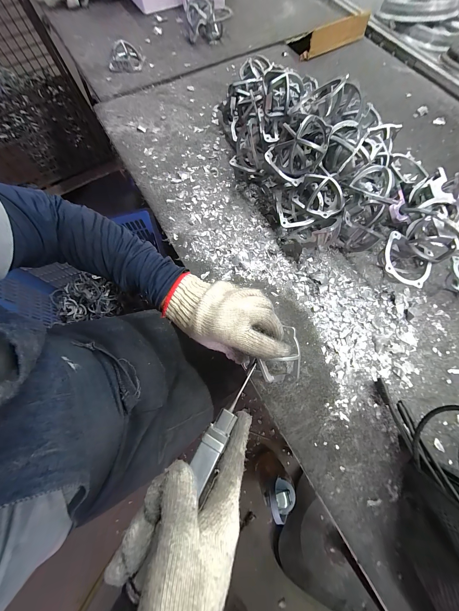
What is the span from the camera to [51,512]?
243mm

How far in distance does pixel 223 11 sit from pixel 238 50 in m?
0.106

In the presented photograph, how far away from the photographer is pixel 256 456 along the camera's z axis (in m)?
0.947

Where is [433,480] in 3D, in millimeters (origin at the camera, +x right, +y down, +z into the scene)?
(233, 200, 248)

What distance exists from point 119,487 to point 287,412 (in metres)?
0.291

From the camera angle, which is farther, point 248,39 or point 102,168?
point 102,168

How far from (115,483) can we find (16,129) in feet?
5.731

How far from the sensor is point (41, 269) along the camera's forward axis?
39.62 inches

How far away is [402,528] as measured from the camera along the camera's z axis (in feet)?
0.850

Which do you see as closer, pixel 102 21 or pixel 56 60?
pixel 102 21

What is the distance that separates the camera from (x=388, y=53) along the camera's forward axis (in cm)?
61.8

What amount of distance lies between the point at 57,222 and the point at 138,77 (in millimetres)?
595

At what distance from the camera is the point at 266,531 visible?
0.892m

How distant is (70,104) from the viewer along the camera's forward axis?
3.900 ft

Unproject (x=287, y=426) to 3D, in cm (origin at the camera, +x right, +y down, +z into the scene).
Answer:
(8.2, 17.2, 30.7)

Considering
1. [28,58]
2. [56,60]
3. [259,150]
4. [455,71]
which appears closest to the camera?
[259,150]

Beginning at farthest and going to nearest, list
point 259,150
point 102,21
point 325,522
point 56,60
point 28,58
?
point 28,58 > point 56,60 > point 325,522 > point 102,21 > point 259,150

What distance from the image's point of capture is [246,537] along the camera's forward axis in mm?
875

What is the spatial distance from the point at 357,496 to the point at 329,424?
0.281 ft

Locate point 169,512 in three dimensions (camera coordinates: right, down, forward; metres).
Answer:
(-0.049, 0.171, 0.178)

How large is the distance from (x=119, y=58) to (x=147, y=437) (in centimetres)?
92.1

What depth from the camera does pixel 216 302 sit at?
0.290m

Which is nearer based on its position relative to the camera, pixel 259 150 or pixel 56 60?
pixel 259 150
